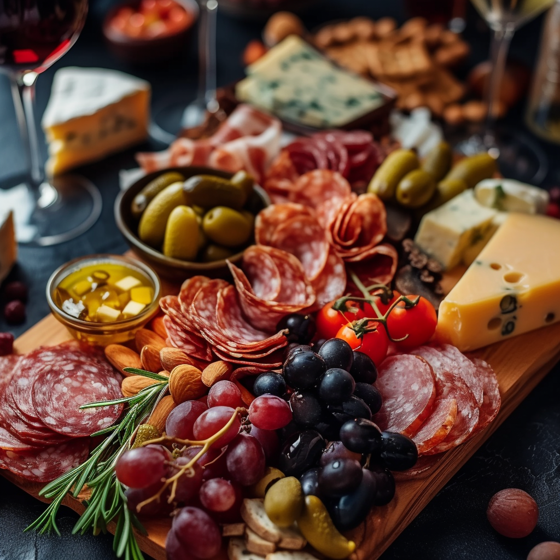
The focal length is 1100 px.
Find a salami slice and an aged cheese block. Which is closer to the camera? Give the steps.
Salami slice: pixel (74, 395), depth ≈ 65.4 cm
Aged cheese block: pixel (93, 116), depth ≈ 87.8 cm
Comparison: 65.4 < 87.8
Closer: salami slice
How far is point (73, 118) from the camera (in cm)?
86.8
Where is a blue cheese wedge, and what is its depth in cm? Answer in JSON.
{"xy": [307, 87], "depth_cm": 89.8}
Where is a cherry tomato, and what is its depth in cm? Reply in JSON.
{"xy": [367, 342], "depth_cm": 66.4}
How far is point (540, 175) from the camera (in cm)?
91.4
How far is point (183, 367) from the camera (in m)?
0.644
